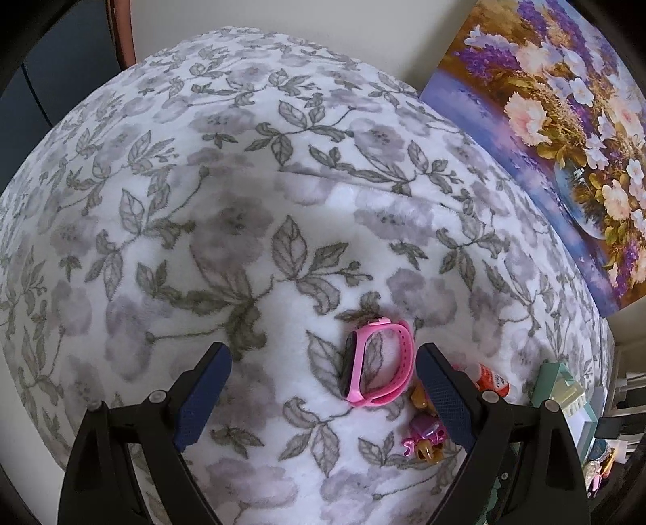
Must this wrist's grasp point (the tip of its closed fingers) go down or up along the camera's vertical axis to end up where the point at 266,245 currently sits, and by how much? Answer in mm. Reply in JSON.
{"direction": "up", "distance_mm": 58}

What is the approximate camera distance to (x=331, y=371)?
162 mm

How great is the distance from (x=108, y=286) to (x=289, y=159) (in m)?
0.194

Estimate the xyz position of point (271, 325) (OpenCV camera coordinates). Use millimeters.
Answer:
(-34, 32, 164)

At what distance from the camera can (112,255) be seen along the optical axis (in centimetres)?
15.2

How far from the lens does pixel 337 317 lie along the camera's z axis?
0.174 meters

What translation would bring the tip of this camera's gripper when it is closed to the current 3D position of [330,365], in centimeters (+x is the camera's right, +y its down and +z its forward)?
(0.6, 2.6, 3.3)

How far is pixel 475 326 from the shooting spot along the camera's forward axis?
0.632ft

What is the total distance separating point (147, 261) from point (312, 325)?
0.450 ft

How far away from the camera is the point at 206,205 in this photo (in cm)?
17.9

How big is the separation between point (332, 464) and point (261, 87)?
0.398 metres

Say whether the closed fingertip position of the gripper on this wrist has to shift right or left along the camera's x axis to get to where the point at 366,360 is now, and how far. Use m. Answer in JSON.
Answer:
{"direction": "right", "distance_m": 0.032}

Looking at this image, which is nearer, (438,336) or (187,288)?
(187,288)

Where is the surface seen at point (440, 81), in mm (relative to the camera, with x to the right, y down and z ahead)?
(178, -293, 251)

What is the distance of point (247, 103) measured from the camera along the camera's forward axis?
0.226 meters

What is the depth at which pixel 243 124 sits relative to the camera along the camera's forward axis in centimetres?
21.4

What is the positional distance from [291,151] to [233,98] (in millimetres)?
123

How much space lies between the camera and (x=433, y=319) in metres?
0.187

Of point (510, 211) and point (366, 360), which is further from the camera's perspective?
point (510, 211)

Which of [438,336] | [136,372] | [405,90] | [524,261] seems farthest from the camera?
[405,90]

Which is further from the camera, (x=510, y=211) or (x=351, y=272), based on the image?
(x=510, y=211)

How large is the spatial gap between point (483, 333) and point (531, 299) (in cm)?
10.7

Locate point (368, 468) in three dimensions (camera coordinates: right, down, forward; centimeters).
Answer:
(3.5, 14.3, 14.4)

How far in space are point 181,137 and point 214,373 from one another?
237 millimetres

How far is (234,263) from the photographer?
0.562 feet

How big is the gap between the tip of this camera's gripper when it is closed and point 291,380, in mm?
47

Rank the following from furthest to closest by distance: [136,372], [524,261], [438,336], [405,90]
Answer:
[405,90] > [524,261] > [438,336] > [136,372]
